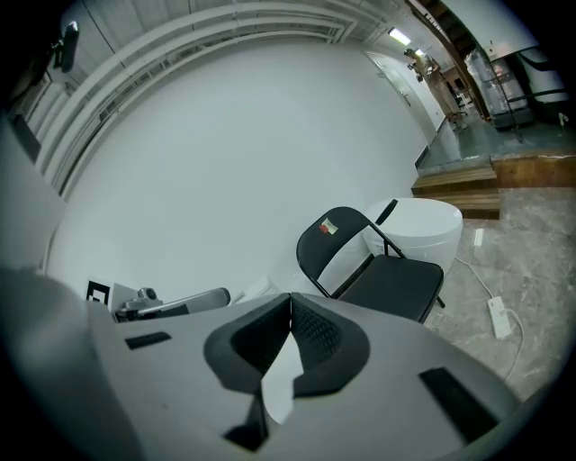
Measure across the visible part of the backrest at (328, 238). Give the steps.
True size ~ 18.6 cm
Edges: (313, 223), (339, 249)
Apparent size = sqrt((339 - 313)**2 + (249 - 223)**2) = 37 px
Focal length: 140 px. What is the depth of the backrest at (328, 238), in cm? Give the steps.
Depth = focal length * true size / apparent size = 140 * 18.6 / 37 = 70.4 cm
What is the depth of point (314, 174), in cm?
100.8
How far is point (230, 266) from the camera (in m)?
0.881
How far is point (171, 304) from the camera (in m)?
0.100
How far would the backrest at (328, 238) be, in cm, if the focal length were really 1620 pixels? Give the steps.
Depth = focal length * true size / apparent size = 1620 * 18.6 / 37 = 814.4 cm
